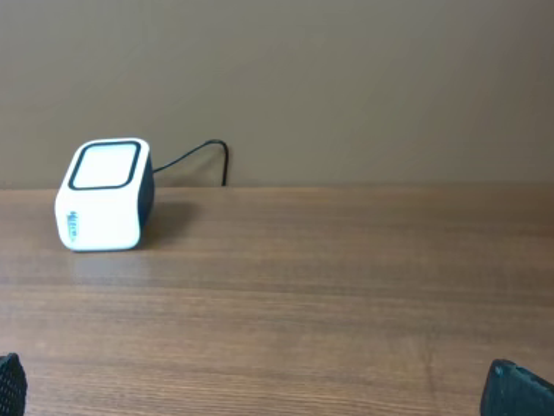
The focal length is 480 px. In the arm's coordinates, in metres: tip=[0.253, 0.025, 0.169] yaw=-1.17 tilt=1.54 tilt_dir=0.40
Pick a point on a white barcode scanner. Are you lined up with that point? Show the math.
White barcode scanner: pixel (106, 191)
Where the gripper would land, going straight down: below the image
Offset right in the image ≈ -0.163 m
Offset up in the image ≈ 0.379 m
Image right, in the arm's axes = (cos(yaw), sin(yaw)) = (cos(-1.17), sin(-1.17)) = (0.390, -0.921)
Image up, in the arm's axes = (-sin(yaw), cos(yaw)) = (0.921, 0.390)
Move = offset right × image right + offset up × image up = -0.163 × (0.390, -0.921) + 0.379 × (0.921, 0.390) = (0.285, 0.298) m
Target = tip + move = (0.253, 0.025) + (0.285, 0.298) = (0.538, 0.323) m
Distance to move = √(0.285² + 0.298²) = 0.412 m
Lined up (within 0.02 m)? 0.412 ≥ 0.02, so no
